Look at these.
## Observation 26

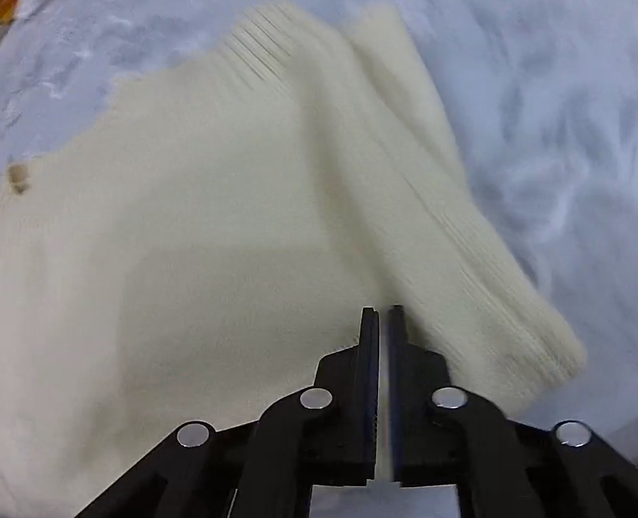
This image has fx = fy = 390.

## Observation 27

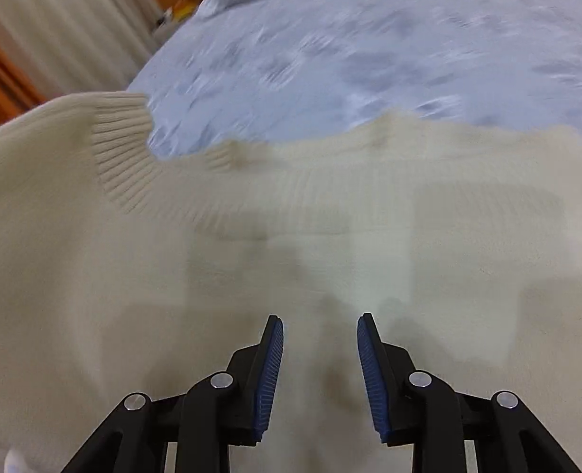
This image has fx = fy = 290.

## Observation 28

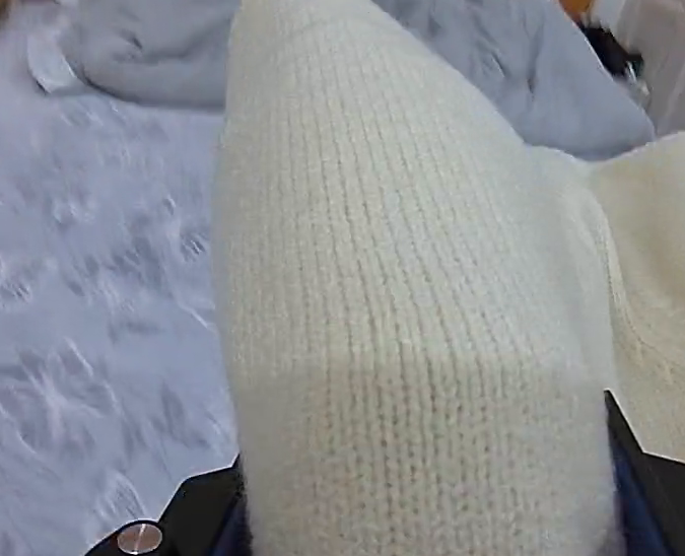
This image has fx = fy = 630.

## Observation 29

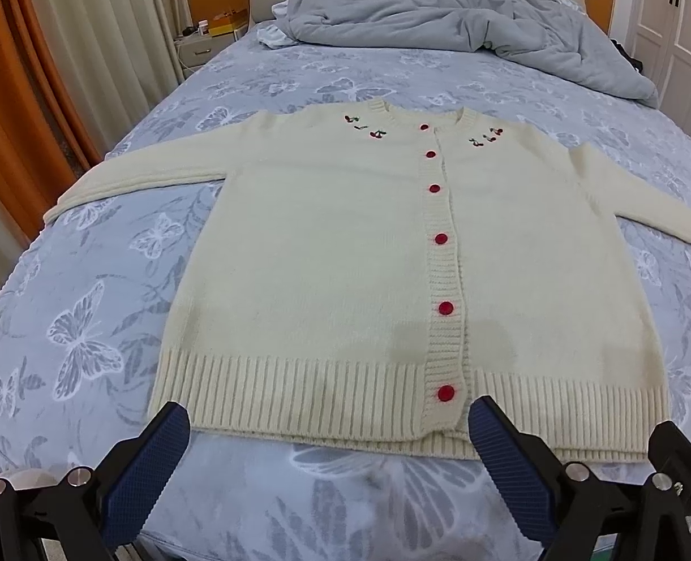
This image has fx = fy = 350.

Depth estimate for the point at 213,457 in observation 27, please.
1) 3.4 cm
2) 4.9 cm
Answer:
2
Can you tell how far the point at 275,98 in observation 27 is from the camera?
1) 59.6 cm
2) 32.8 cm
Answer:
2
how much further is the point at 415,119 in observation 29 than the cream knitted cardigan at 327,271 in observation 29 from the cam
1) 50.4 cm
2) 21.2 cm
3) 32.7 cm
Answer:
2
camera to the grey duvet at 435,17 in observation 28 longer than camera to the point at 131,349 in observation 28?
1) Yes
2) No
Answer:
1
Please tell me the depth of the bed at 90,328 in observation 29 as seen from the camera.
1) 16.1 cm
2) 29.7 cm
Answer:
2
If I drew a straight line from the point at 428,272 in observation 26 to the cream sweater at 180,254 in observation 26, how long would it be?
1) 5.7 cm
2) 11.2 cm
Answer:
2
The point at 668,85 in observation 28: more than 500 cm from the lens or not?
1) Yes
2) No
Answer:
2
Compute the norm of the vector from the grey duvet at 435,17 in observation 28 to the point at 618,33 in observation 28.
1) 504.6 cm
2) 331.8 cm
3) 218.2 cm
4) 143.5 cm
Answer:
4
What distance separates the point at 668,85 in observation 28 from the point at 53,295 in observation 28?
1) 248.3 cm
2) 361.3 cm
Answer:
1
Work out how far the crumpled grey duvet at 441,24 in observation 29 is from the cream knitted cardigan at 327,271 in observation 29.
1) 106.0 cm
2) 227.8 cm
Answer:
1
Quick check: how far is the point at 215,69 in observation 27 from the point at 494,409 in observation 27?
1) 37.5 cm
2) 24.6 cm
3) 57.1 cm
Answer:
3
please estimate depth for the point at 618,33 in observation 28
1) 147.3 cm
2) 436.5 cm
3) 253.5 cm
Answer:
3
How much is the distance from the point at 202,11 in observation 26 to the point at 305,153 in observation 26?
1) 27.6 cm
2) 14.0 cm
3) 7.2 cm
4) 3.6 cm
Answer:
1
